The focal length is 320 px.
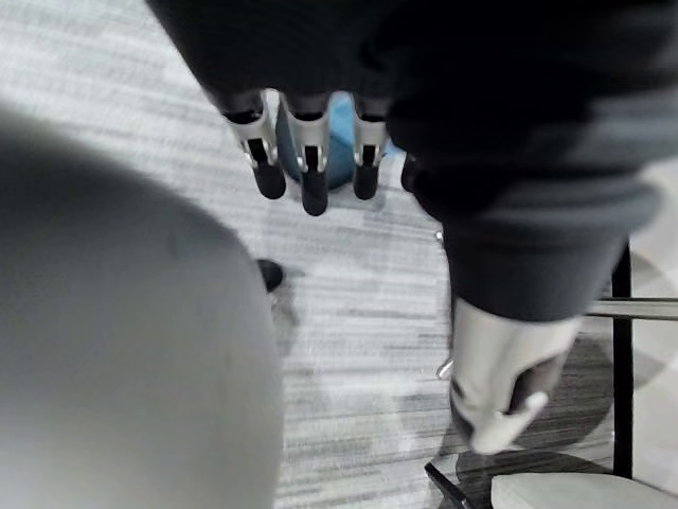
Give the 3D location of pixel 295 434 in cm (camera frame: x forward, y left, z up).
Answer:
(56.0, 9.7, -30.2)

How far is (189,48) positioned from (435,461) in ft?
2.588

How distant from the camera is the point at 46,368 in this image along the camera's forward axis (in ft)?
0.269

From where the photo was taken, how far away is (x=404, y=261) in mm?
679

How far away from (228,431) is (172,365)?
45 millimetres

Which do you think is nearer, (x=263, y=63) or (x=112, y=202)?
(x=263, y=63)

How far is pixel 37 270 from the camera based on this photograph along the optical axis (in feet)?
0.291

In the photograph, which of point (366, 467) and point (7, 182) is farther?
point (366, 467)

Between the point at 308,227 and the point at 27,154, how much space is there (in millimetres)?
496

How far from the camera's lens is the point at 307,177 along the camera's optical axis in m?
0.178

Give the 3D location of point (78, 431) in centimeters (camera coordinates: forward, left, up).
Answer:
(8.5, 7.3, -4.5)

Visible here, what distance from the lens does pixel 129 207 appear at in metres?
0.128

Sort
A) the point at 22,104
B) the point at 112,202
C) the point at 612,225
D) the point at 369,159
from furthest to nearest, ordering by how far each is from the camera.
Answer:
the point at 22,104
the point at 369,159
the point at 112,202
the point at 612,225

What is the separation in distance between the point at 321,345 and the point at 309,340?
0.96 inches

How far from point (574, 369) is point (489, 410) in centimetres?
97.5

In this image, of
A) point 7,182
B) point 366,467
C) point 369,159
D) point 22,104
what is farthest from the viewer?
point 366,467

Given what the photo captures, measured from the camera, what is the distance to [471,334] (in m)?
0.062

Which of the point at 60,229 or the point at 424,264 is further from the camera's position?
the point at 424,264

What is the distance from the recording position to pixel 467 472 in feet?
2.261

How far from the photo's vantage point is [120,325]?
104 millimetres

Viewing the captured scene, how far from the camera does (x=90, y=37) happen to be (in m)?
0.490

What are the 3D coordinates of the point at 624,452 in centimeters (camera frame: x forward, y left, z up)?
(83.4, -71.7, -49.9)

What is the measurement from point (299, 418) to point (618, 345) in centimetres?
89.7
